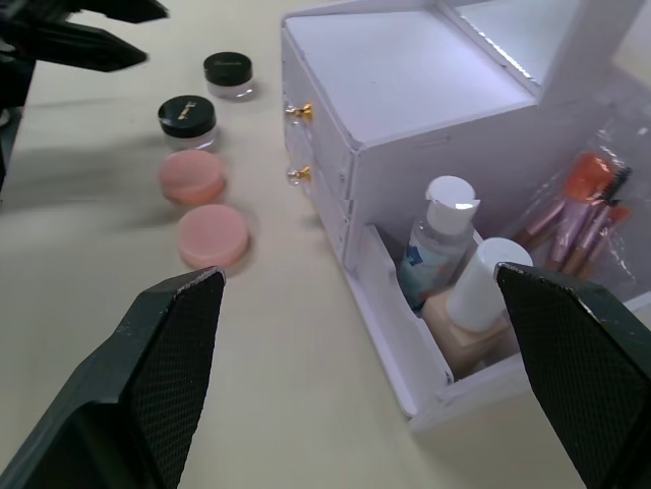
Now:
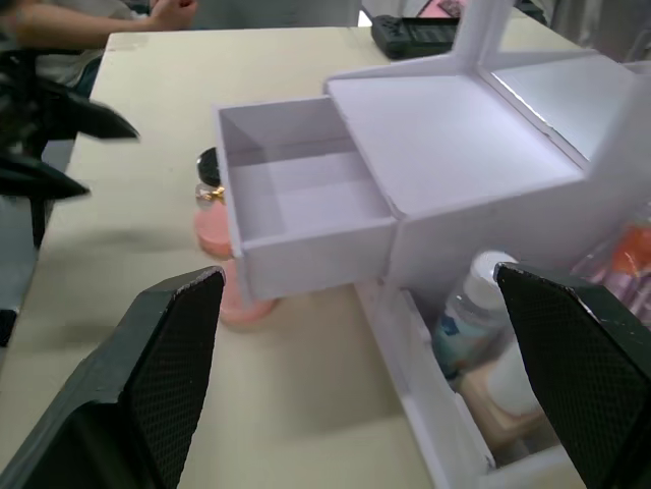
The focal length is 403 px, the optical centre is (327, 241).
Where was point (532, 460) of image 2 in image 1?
[488, 370]
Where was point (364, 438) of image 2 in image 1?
[335, 371]
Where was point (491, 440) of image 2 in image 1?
[450, 357]
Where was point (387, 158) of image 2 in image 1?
[344, 92]
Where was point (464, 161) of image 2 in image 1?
[421, 93]
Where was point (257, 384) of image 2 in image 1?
[228, 328]
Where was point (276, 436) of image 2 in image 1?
[248, 375]
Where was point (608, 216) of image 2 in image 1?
[563, 144]
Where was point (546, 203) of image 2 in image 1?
[502, 130]
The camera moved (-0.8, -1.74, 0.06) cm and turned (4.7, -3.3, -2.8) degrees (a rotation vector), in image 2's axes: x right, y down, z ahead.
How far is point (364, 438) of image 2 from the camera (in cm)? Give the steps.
Same point in image 1: (335, 371)
Lens distortion: small
Corrected for the turn = (335, 371) rotated by (-4.7, 3.3, 2.8) degrees = (351, 410)
Parallax in y = 410 - 438 = -28 px
Pixels from centre = 410 - 241 = 169 px
Depth = (focal length * move down - pixels from centre * move ahead) / parallax = (403 * (-1.74) - 169 * 0.06) / (-28) = (-701.22 - 10.14) / (-28) = -711.36 / (-28) = 25.4 cm
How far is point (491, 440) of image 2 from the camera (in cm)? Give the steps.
Same point in image 1: (450, 357)
Lens distortion: small
Corrected for the turn = (450, 357) rotated by (-4.7, 3.3, 2.8) degrees = (473, 403)
Parallax in y = 403 - 440 = -37 px
Pixels from centre = 403 - 241 = 162 px
Depth = (focal length * move down - pixels from centre * move ahead) / parallax = (403 * (-1.74) - 162 * 0.06) / (-37) = (-701.22 - 9.72) / (-37) = -710.94 / (-37) = 19.2 cm
